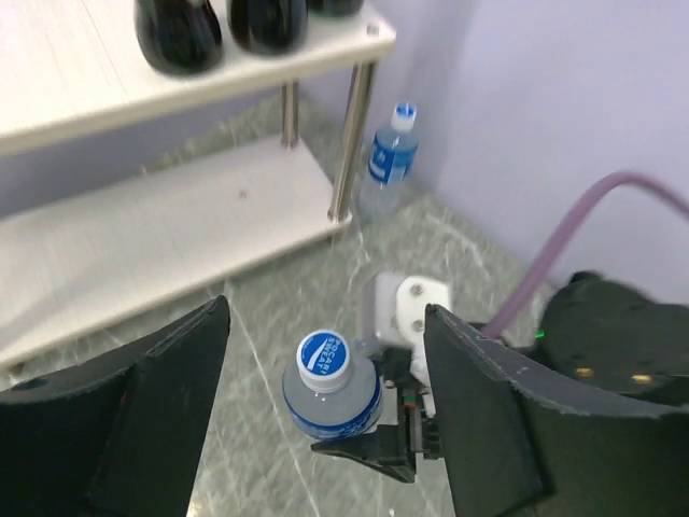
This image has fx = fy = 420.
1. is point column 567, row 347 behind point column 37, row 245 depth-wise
Nope
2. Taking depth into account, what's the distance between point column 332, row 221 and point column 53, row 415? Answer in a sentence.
Between point column 332, row 221 and point column 53, row 415, the distance is 55.9cm.
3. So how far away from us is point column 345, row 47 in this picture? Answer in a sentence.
The camera is separated from point column 345, row 47 by 36.2cm.
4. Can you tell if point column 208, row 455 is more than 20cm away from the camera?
Yep
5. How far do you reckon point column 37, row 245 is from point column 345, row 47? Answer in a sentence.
The actual distance between point column 37, row 245 and point column 345, row 47 is close to 46.5cm.
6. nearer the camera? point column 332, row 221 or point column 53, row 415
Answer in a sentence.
Between point column 332, row 221 and point column 53, row 415, the one closer to the camera is point column 53, row 415.
